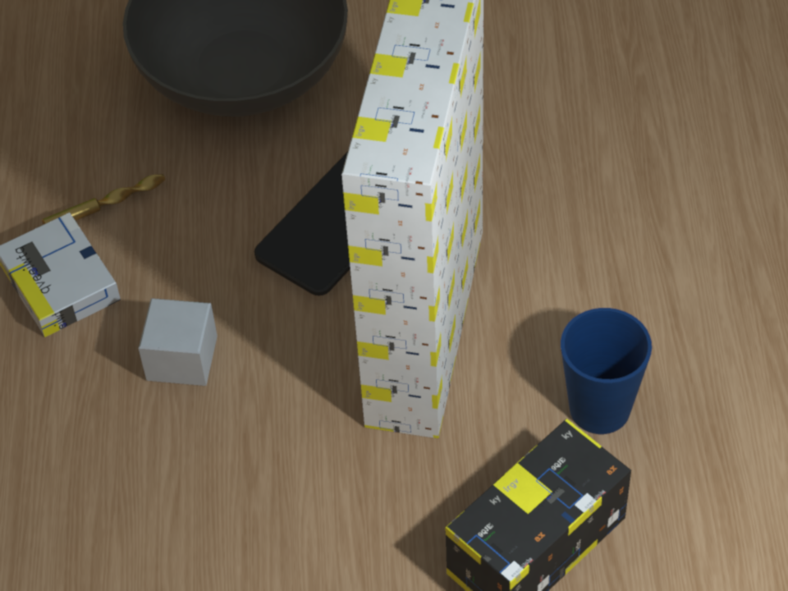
I want to know how far the cube at column 178, row 341 is from the camera. The estimated depth of the cube at column 178, row 341 from the camera is 1.50 meters.
How far away does the box at column 57, row 274 sit from the point where this was shot? The distance from the camera to the box at column 57, row 274 is 1.57 meters.
Give the 3D distance separating the cube at column 178, row 341 and the box at column 57, row 274. In the real scene, the cube at column 178, row 341 and the box at column 57, row 274 are separated by 0.14 meters, point to point.
